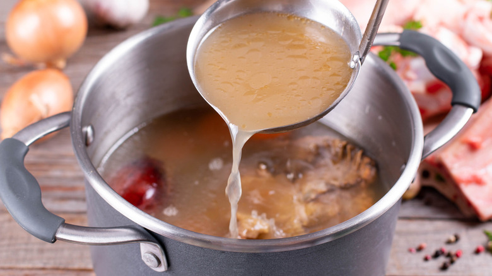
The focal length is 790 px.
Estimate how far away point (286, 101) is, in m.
0.464
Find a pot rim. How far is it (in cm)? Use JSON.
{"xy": [219, 241], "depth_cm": 41.2}
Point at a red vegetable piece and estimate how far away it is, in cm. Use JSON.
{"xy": [140, 183], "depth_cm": 53.5}
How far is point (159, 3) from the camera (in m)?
0.781
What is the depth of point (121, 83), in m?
0.556
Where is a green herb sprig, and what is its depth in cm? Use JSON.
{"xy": [395, 49], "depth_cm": 64.6}
